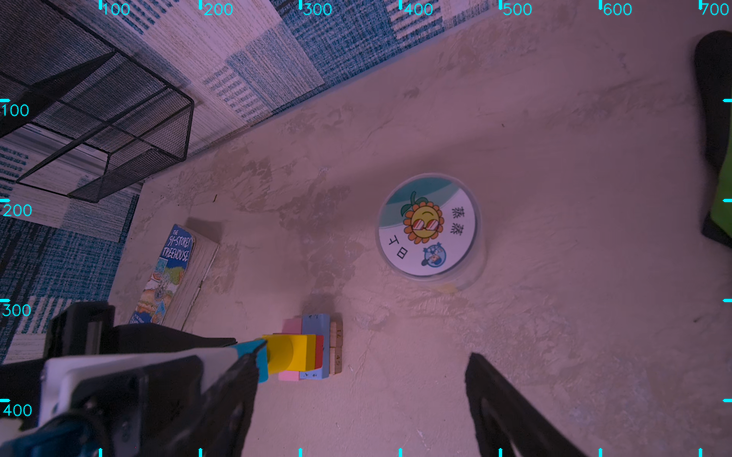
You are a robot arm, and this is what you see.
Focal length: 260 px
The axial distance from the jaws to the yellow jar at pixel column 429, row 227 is eleven centimetres.
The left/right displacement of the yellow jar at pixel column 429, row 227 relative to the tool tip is five centimetres right.
